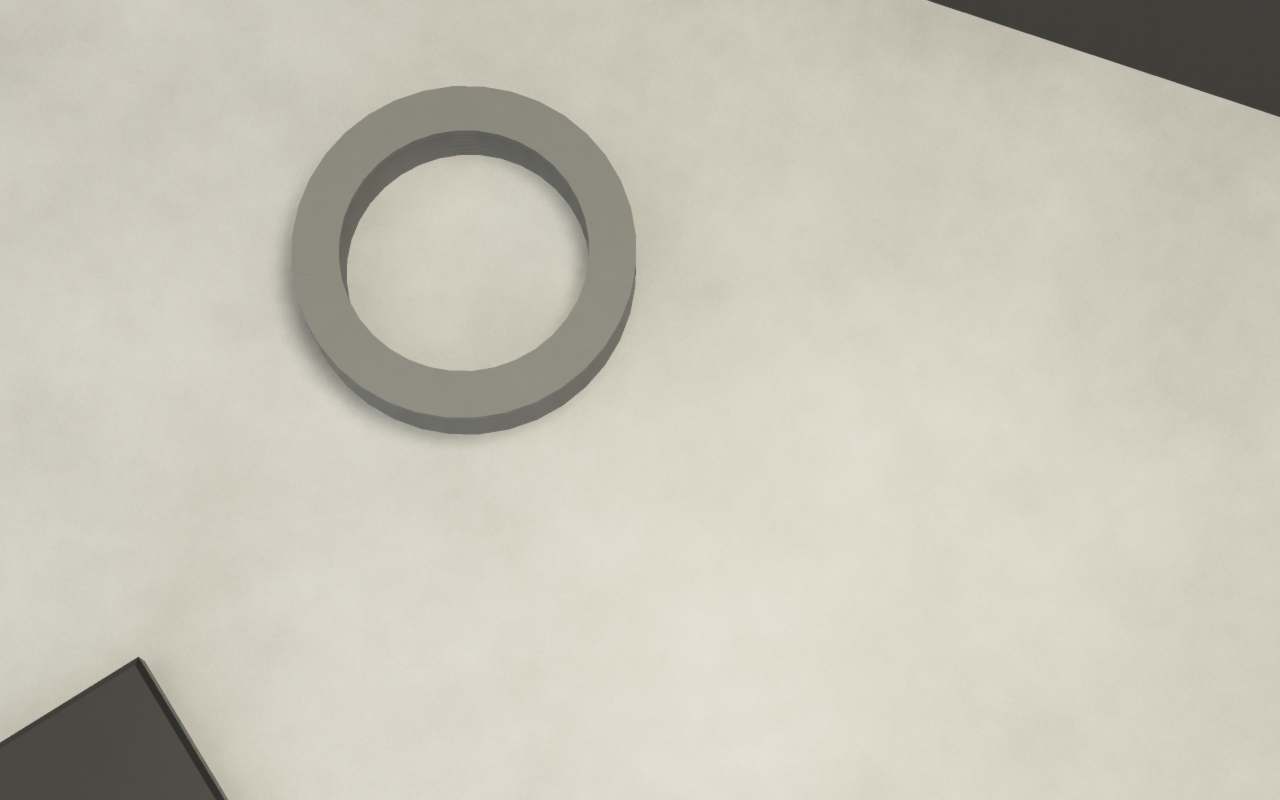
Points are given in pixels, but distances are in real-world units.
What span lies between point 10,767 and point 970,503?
11.72 inches

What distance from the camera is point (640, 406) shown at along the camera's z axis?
81.1cm

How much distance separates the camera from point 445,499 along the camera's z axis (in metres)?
0.804

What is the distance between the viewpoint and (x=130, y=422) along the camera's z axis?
2.653ft

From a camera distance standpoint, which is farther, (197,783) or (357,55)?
(357,55)

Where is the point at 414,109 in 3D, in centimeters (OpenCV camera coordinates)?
(-6.9, -8.9, 80.7)

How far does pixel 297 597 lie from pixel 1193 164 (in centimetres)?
31.1

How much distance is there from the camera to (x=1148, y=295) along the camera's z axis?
0.820 metres

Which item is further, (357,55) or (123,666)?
(357,55)

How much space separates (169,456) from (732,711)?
0.189 metres

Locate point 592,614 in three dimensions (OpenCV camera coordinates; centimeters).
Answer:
(-1.4, 6.5, 79.6)

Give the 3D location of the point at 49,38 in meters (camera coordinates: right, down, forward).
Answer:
(-0.188, -0.115, 0.836)

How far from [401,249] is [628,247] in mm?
75

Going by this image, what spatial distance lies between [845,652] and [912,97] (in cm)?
17.9

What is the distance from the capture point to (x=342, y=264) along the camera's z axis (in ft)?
2.646

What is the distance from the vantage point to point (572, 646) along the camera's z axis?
79.4cm

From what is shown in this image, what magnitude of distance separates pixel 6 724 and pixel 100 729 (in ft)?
0.115

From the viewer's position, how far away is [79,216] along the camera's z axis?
2.700 ft

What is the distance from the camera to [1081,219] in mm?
826

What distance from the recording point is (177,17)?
2.750 feet
